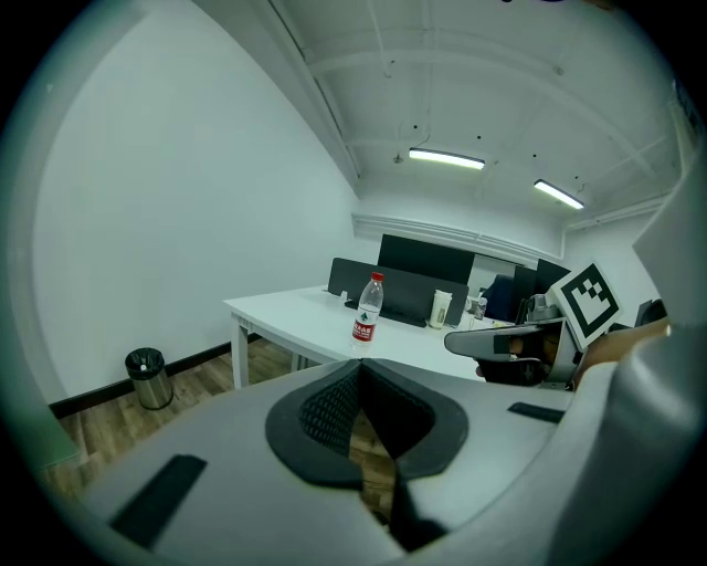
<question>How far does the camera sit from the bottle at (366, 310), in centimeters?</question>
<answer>44.5 cm</answer>
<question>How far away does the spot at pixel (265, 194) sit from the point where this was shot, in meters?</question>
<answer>1.328 m</answer>
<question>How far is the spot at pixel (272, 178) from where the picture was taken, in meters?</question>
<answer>1.344 m</answer>
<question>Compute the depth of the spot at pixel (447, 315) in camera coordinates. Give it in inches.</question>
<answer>33.7 in</answer>
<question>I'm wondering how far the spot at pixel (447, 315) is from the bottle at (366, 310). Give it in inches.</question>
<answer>25.4 in</answer>
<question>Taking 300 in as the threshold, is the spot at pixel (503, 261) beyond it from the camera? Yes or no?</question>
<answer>No</answer>
